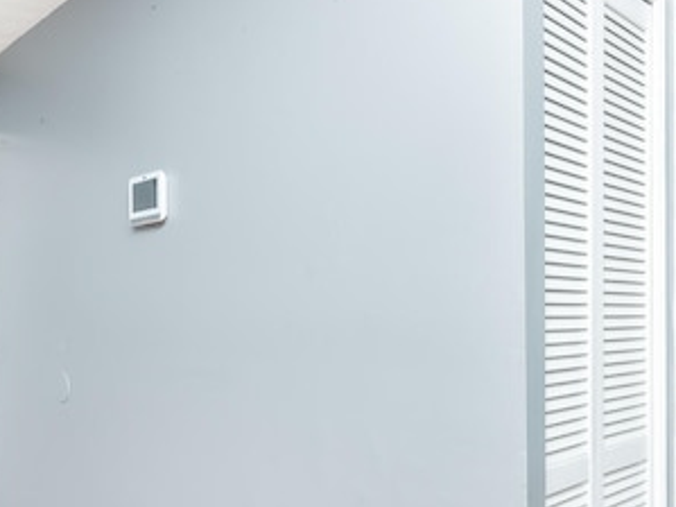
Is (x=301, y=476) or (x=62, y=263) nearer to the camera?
(x=301, y=476)

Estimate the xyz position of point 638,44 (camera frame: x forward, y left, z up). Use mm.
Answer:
(1728, -739, 507)

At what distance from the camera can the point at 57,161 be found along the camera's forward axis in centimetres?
276

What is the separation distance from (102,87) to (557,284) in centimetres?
179

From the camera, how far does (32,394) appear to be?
2849mm

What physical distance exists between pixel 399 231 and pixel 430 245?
3.5 inches

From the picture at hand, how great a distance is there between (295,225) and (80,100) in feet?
4.38

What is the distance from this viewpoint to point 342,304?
1574 millimetres

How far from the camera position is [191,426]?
6.53ft

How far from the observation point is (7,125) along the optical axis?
3.15 m

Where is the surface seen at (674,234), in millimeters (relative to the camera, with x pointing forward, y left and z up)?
(1774, -873, 45)

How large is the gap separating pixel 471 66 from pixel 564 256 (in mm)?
425

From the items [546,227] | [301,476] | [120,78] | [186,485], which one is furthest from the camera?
[120,78]

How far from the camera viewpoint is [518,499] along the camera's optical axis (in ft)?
4.04

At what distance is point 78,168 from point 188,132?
2.54ft

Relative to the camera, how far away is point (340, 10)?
1.63 meters

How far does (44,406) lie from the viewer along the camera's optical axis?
2.76 m

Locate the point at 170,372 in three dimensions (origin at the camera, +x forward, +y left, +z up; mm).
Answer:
(2080, 514, -369)

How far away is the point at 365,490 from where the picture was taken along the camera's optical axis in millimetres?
1490

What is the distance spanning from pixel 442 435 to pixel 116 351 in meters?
1.37

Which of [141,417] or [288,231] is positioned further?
[141,417]

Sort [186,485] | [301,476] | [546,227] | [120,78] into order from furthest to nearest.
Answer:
[120,78] > [186,485] > [301,476] > [546,227]
